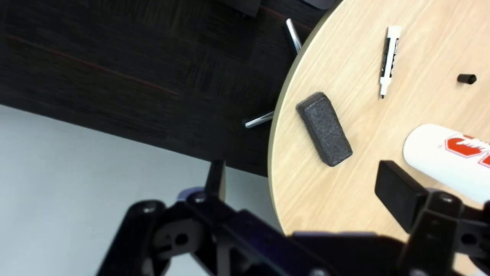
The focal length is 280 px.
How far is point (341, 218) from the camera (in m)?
0.57
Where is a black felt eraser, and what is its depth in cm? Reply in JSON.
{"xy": [315, 108], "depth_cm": 45.2}
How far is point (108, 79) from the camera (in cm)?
105.9
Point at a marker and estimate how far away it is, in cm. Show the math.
Pixel: (393, 29)
Edges: (383, 98), (394, 26)
Apparent size = sqrt((394 - 383)^2 + (98 - 26)^2) = 73 px
Real size ≈ 11.6 cm
Distance = focal length * real size / apparent size = 280 * 11.6 / 73 = 44.5 cm
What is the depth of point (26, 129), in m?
0.92
